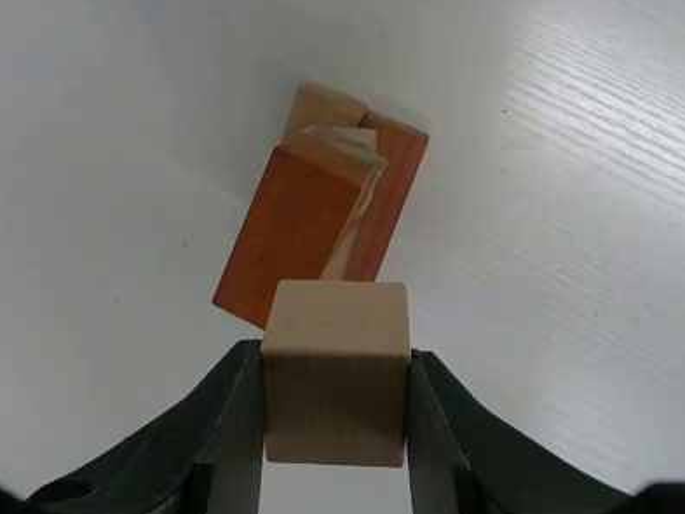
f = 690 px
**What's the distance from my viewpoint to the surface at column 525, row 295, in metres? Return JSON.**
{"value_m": 0.32}

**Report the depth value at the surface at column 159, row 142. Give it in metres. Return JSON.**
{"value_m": 0.33}

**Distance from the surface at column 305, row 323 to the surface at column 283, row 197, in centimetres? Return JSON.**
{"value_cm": 8}

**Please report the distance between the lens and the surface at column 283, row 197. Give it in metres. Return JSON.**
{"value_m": 0.21}

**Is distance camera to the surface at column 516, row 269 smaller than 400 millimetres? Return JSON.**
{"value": true}

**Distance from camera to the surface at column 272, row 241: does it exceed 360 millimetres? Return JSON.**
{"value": false}

